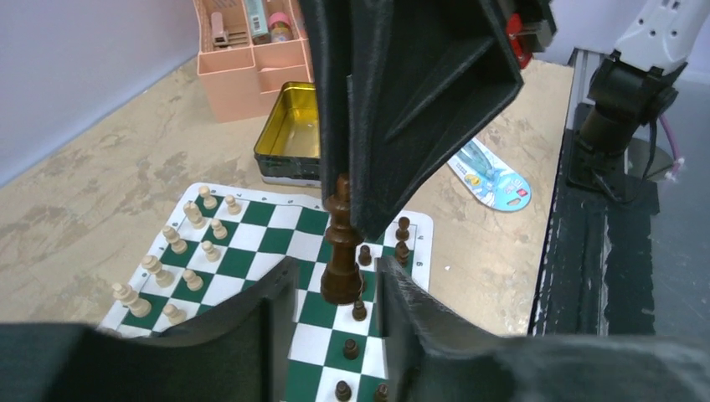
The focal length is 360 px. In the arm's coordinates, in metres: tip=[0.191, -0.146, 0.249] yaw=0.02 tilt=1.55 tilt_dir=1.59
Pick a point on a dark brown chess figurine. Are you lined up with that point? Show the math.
Dark brown chess figurine: at (341, 282)
Where the gripper would land if lowered vertically: (341, 265)
Offset right in the image ≈ 0.000 m
Offset up in the image ≈ -0.006 m
Image right, in the arm's axes = (cos(yaw), sin(yaw)) = (cos(0.02), sin(0.02)) = (1.000, 0.020)
Image up, in the arm's axes = (-sin(yaw), cos(yaw)) = (-0.020, 1.000)
Move = offset right * image right + offset up * image up = 0.000 * (1.000, 0.020) + (-0.006) * (-0.020, 1.000) = (0.000, -0.006) m
New position = tip + move = (0.191, -0.146) + (0.000, -0.006) = (0.191, -0.152) m
Distance to move = sqrt(0.000^2 + (-0.006)^2) = 0.006 m
Lined up (within 0.02 m)? 0.006 < 0.02, so yes
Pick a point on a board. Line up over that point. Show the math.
Board: at (277, 226)
Where the gripper would land if lowered vertically: (341, 265)
Offset right in the image ≈ -0.102 m
Offset up in the image ≈ 0.200 m
Image right, in the arm's axes = (cos(yaw), sin(yaw)) = (cos(0.02), sin(0.02)) = (1.000, 0.020)
Image up, in the arm's axes = (-sin(yaw), cos(yaw)) = (-0.020, 1.000)
Move = offset right * image right + offset up * image up = -0.102 * (1.000, 0.020) + 0.200 * (-0.020, 1.000) = (-0.106, 0.198) m
New position = tip + move = (0.191, -0.146) + (-0.106, 0.198) = (0.085, 0.052) m
Distance to move = sqrt((-0.106)^2 + 0.198^2) = 0.225 m
Lined up to begin with (within 0.02 m)? 0.225 >= 0.02, so no
